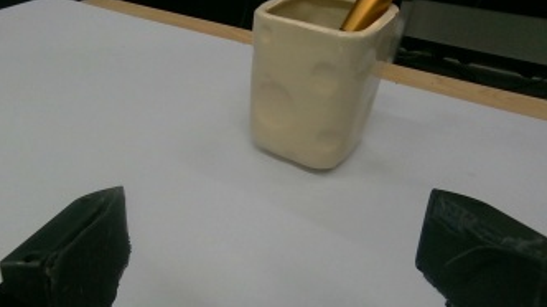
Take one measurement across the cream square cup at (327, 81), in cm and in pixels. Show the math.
Real span ~ 8.9 cm
Opposite edges: (253, 79), (378, 83)
Apparent span = sqrt((378 - 253)**2 + (83 - 79)**2) = 125 px
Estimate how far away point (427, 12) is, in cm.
150.1
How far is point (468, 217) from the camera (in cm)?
7.6
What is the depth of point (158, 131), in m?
0.322
